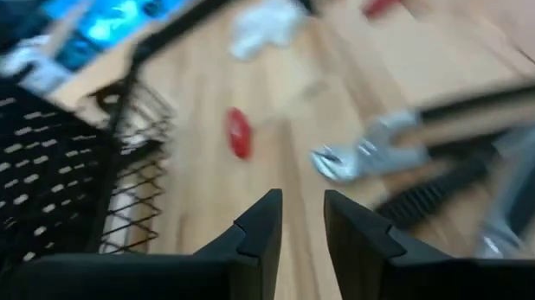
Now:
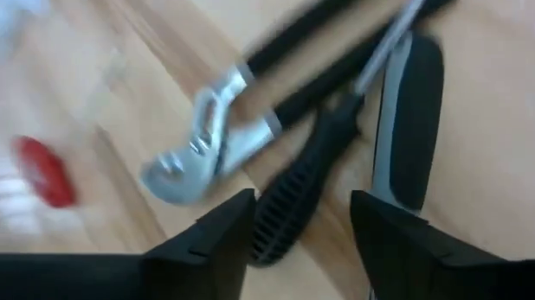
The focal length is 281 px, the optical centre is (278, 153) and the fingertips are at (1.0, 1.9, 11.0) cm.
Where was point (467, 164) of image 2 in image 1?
out of view
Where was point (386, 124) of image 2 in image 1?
[515, 181]
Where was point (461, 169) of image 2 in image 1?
out of view
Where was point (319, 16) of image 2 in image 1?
[488, 99]
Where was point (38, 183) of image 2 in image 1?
[233, 135]
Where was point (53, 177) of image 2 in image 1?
[246, 136]
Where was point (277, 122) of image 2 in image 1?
[427, 155]
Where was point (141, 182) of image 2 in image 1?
[303, 158]
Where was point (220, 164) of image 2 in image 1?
[368, 166]
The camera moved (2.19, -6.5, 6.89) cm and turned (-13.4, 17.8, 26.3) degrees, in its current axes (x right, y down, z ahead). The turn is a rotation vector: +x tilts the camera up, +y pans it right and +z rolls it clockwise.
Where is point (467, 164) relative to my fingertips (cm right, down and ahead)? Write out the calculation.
Same point in image 1: out of view, so can't triangulate
Depth ≈ 12.1 cm
Right of the camera = (x − centre x) × depth ÷ focal length = (467 − 278) × 12.1 ÷ 281 = 8.1 cm
Down from the camera = (y − centre y) × depth ÷ focal length = (164 − 153) × 12.1 ÷ 281 = 0.5 cm
Offset = (right, down, depth) − fingertips = (8.1, 0.5, 12.1) − (1.0, 1.9, 11.0) = (7.1, -1.4, 1.1) cm
Between the fingers? no
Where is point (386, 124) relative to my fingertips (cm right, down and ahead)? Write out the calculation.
Same point in image 1: (515, 181)
Lens distortion: small
Without the rotation = (515, 181) rotated by (13.4, -17.8, -26.3) degrees = (378, 42)
Disparity in y = 42 − 124 = -82 px
Pixels from centre = 42 − 153 = -111 px
Depth = (focal length × move down − pixels from centre × move ahead) ÷ disparity = (281 × (-6.5) − (-111) × 6.89) ÷ (-82) = (-1826.5 − (-764.79)) ÷ (-82) = -1061.71 ÷ (-82) = 12.9 cm
Right of the camera = (x − centre x) × depth ÷ focal length = (386 − 278) × 12.9 ÷ 281 = 5.0 cm
Down from the camera = (y − centre y) × depth ÷ focal length = (124 − 153) × 12.9 ÷ 281 = -1.3 cm
Offset = (right, down, depth) − fingertips = (5.0, -1.3, 12.9) − (1.0, 1.9, 11.0) = (4.0, -3.2, 1.9) cm
Between the fingers? no
